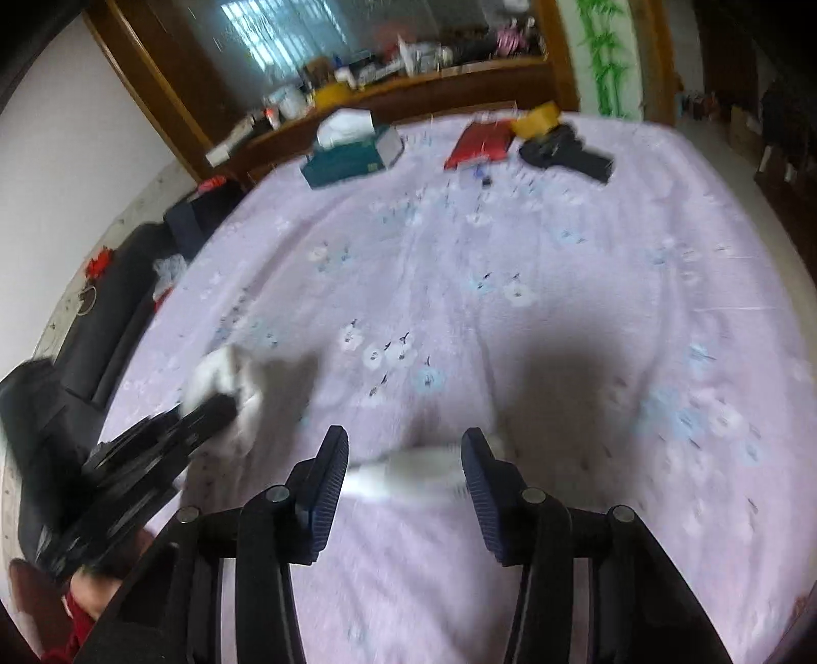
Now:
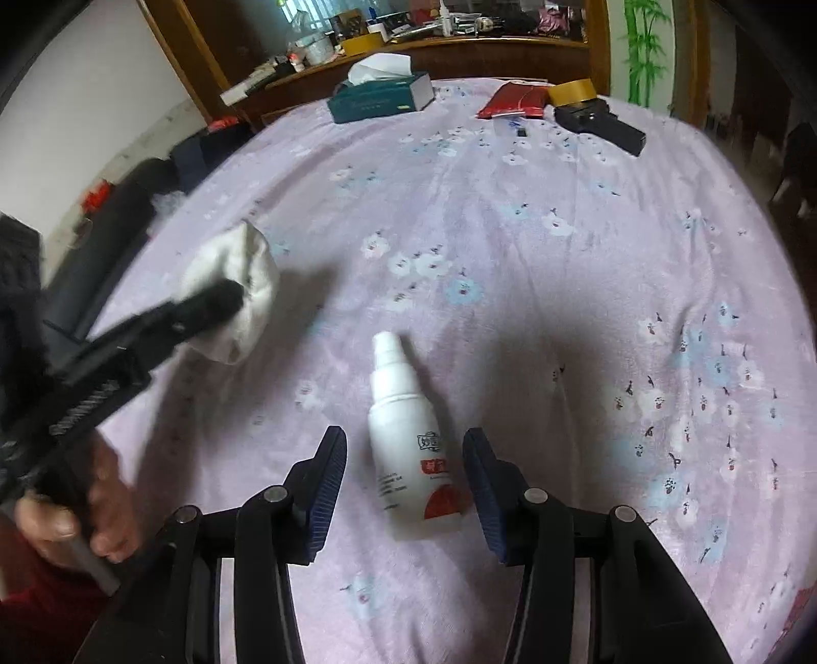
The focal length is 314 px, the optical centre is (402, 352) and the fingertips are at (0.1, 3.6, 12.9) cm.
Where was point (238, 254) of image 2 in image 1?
[227, 372]
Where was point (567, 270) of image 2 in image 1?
[526, 346]
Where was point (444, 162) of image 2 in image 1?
[411, 232]
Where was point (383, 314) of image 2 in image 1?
[360, 410]
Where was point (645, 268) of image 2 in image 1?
[609, 327]
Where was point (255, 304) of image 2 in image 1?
[249, 409]
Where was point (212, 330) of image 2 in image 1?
[219, 433]
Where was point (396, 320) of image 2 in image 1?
[370, 416]
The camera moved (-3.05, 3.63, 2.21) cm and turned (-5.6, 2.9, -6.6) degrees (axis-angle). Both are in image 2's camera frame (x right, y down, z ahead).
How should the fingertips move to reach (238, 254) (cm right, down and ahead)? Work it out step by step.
In image 1: (227, 372)
Lens distortion: too large to triangulate
Estimated depth ≈ 13.0 cm
Right of the camera ≈ -7.9 cm
Down from the camera ≈ -4.7 cm
From the fingertips = (right, down, depth) − fingertips = (-7.9, -4.7, 13.0) − (0.1, 3.6, 12.9) = (-8.0, -8.3, 0.1) cm
Between the fingers? no
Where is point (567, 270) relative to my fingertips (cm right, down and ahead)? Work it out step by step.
In image 1: (526, 346)
Lens distortion: too large to triangulate
Estimated depth ≈ 16.6 cm
Right of the camera ≈ 9.9 cm
Down from the camera ≈ -4.9 cm
From the fingertips = (right, down, depth) − fingertips = (9.9, -4.9, 16.6) − (0.1, 3.6, 12.9) = (9.8, -8.5, 3.7) cm
Between the fingers? no
